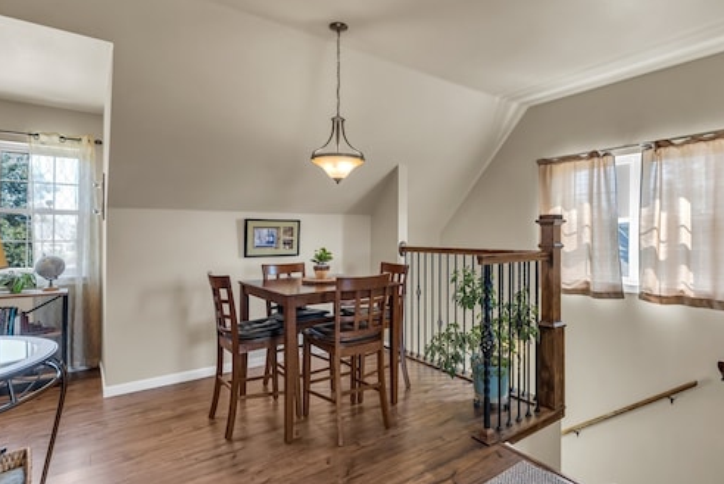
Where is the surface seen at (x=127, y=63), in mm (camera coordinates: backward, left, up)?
(-2873, 1437, 1098)

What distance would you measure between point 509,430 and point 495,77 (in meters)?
2.92

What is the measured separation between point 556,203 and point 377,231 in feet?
6.40

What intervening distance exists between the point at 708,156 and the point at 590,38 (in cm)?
124

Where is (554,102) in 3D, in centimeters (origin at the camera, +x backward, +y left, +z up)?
(-425, -193, 139)

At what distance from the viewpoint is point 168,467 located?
97.6 inches

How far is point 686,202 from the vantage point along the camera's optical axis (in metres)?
3.19

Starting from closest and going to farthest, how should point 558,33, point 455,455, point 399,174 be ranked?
1. point 455,455
2. point 558,33
3. point 399,174

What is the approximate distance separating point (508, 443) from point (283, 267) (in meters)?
2.31

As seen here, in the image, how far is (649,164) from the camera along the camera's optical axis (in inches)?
134

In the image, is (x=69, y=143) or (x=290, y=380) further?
(x=69, y=143)

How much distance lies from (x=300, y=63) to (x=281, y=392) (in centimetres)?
250

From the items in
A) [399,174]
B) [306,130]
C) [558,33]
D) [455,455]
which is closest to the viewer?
[455,455]

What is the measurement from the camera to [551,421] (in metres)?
2.85

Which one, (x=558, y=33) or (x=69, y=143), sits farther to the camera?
(x=69, y=143)

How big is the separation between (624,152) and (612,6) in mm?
1412

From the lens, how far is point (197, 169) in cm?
372

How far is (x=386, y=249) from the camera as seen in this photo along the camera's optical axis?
4821mm

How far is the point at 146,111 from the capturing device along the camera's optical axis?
3.16m

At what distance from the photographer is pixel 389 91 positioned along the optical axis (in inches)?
148

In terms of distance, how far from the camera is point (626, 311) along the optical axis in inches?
142

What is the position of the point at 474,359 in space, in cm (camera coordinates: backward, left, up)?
(-308, -83, -86)

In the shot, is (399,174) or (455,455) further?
(399,174)
